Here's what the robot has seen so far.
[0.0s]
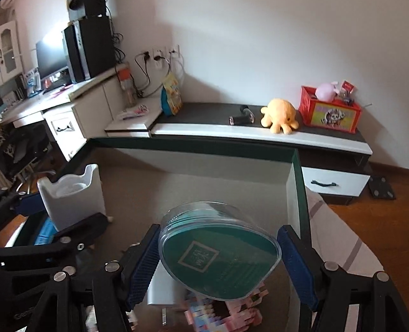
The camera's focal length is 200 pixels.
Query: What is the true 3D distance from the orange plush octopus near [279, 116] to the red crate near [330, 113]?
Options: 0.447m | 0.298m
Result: 0.298m
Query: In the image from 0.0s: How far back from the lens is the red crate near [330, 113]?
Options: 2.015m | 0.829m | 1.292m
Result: 0.829m
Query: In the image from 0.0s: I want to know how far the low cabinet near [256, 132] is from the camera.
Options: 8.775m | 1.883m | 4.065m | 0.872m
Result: 0.872m
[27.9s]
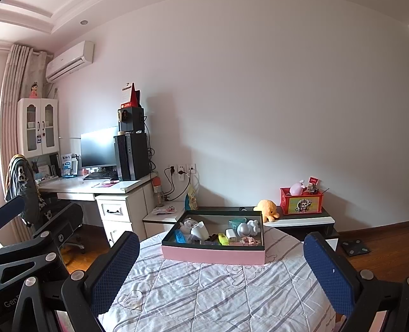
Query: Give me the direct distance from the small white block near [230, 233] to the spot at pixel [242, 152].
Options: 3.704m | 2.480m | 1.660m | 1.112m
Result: 1.112m
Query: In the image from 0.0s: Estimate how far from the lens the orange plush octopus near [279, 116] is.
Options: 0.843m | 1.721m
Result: 0.843m
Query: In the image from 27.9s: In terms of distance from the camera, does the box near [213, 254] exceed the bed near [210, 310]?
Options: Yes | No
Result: Yes
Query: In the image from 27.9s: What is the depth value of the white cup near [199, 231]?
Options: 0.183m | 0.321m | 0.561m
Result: 0.561m
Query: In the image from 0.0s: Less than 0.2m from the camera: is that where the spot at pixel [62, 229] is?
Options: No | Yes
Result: Yes
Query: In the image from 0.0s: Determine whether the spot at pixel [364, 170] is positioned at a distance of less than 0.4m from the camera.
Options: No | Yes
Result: No
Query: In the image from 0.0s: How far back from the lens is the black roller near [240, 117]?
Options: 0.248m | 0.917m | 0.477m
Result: 0.917m
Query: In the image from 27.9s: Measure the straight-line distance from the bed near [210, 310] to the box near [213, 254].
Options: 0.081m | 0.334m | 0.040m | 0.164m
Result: 0.164m
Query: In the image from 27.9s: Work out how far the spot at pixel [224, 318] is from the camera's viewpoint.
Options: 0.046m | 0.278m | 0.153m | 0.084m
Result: 0.278m
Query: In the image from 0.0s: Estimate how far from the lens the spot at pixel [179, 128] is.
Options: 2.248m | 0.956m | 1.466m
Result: 0.956m
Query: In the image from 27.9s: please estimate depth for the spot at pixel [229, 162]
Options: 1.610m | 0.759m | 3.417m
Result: 1.610m
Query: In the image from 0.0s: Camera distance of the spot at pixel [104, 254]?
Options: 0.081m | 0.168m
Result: 0.168m
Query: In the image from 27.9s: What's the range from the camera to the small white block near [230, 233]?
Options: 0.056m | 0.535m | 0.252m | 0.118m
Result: 0.535m
